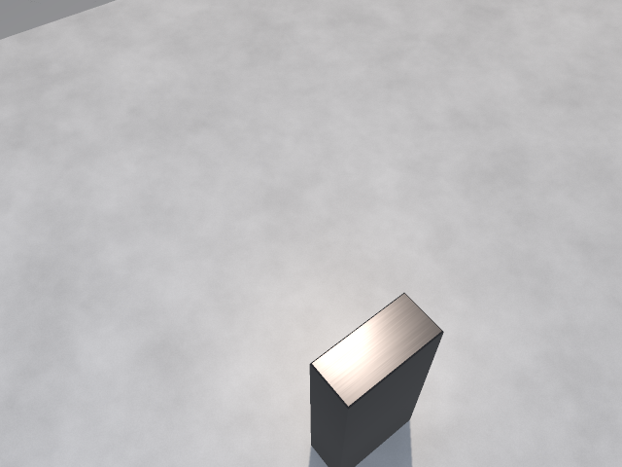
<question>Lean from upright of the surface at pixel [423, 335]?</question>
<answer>90°</answer>
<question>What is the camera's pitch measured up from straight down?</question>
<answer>34°</answer>
